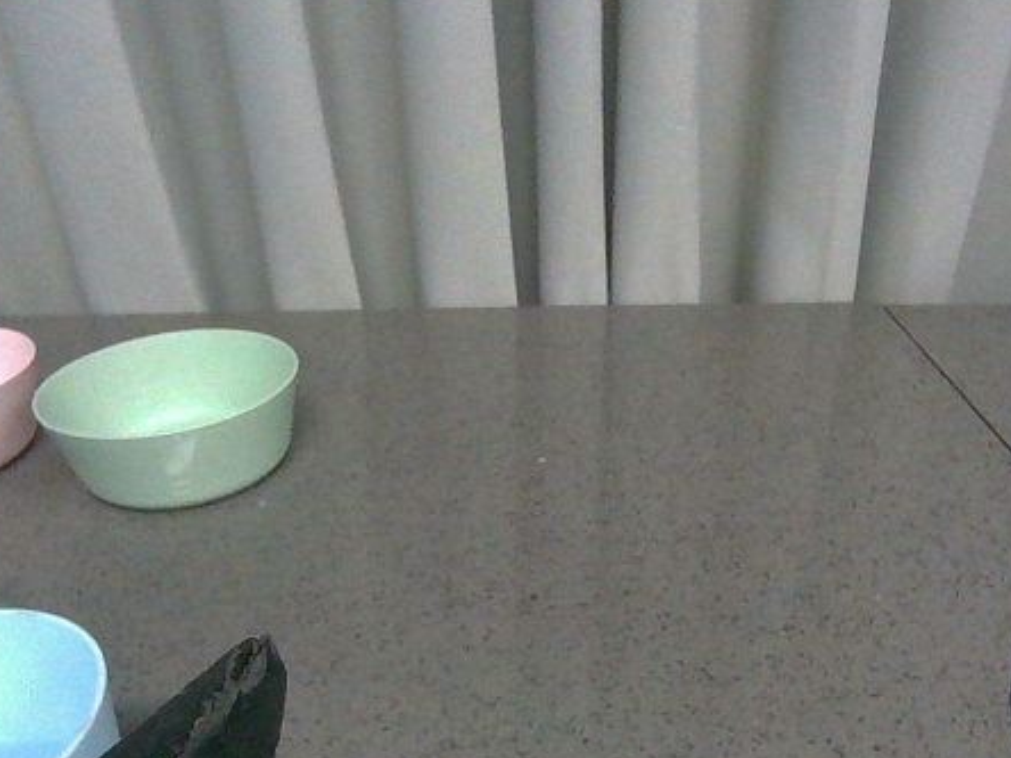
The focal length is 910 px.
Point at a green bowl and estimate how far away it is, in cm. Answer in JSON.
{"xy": [130, 419], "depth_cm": 46.2}
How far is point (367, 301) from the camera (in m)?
0.656
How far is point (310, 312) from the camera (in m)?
0.628
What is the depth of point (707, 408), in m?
0.495
